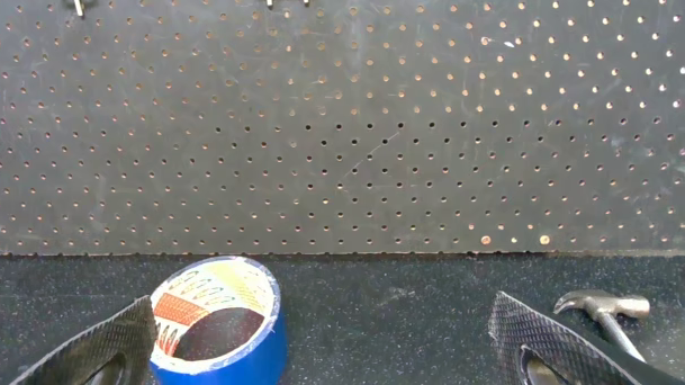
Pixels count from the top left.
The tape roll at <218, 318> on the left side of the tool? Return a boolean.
true
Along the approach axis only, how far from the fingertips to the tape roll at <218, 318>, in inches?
4.8 inches
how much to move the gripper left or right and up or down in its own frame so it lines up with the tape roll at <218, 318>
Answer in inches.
left 3.2 inches, then down 5.8 inches
